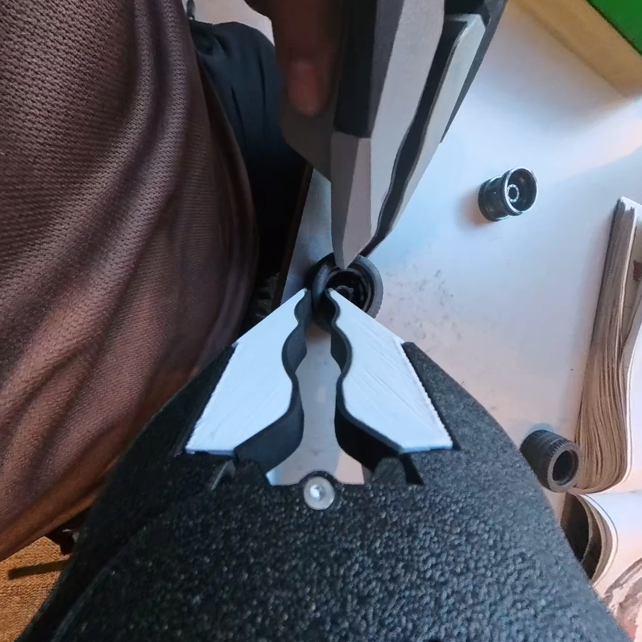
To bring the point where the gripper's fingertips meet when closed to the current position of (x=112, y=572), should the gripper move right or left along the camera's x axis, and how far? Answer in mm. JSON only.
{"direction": "left", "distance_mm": 32}

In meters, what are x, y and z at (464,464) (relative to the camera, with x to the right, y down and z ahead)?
(0.032, 0.032, 0.060)

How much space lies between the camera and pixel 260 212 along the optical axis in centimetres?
23.9

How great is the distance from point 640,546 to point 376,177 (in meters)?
0.381

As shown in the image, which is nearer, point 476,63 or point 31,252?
point 31,252

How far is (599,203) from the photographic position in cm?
23.2

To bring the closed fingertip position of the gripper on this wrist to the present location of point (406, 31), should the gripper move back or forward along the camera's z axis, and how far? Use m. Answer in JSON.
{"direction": "back", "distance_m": 0.079}

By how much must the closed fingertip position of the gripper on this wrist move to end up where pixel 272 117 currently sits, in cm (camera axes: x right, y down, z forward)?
(-4.2, -16.4, 8.3)

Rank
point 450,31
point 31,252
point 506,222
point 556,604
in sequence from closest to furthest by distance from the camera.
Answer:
point 556,604 → point 31,252 → point 450,31 → point 506,222

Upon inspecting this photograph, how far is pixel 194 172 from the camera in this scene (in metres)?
0.111

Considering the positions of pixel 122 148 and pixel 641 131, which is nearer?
pixel 122 148

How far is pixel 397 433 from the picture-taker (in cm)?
6.7

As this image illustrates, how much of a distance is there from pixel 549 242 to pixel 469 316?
9.7cm

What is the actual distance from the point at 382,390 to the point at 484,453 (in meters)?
0.028

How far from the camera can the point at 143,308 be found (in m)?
0.100

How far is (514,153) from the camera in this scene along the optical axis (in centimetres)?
19.9

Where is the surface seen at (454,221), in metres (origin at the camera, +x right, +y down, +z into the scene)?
(0.094, -0.070, 0.189)

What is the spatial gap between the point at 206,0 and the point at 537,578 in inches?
32.30

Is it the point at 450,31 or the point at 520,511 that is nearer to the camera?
the point at 520,511

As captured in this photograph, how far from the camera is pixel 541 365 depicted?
0.228 meters

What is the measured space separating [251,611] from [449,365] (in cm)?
19.2

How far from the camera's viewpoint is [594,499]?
0.238 metres

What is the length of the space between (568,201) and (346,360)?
0.256 metres

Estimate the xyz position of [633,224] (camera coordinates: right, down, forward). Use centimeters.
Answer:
(26.0, -8.0, 22.4)

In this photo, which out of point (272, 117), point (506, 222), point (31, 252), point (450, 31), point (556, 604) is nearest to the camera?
point (556, 604)

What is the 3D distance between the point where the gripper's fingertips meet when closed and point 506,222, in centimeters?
16.1

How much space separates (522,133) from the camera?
0.200 m
